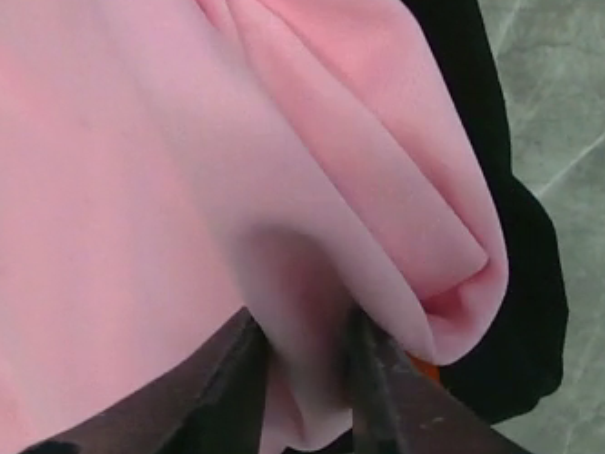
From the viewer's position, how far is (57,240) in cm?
17.6

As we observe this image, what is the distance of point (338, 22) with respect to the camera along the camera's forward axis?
5.39 inches

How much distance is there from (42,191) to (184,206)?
0.123ft

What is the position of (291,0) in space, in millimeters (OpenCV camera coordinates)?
(-2, -43, 137)

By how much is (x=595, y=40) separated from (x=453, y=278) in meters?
0.177

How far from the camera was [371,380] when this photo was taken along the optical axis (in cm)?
10.5

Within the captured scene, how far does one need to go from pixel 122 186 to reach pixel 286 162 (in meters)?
0.058

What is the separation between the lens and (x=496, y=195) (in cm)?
15.3

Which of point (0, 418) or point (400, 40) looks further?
point (0, 418)

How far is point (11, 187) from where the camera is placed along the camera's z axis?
0.177 metres

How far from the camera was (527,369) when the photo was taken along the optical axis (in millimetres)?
150

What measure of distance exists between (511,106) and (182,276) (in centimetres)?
15.4

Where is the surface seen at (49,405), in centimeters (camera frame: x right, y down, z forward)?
(-6.2, 4.4, 17.8)

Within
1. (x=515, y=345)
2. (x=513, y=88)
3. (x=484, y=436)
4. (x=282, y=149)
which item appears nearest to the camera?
(x=484, y=436)

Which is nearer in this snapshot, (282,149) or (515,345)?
(282,149)

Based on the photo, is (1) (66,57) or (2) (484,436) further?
(1) (66,57)

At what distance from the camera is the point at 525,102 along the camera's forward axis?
0.864 ft

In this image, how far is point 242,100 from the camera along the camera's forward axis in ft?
0.427

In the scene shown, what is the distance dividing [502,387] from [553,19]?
0.171 meters

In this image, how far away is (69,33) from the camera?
167 mm

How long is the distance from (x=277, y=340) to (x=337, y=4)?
0.216ft

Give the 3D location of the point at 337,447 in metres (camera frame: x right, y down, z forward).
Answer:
(0.009, 0.054, 0.173)

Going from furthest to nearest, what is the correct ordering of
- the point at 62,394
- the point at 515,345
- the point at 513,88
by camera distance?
the point at 513,88 > the point at 62,394 > the point at 515,345
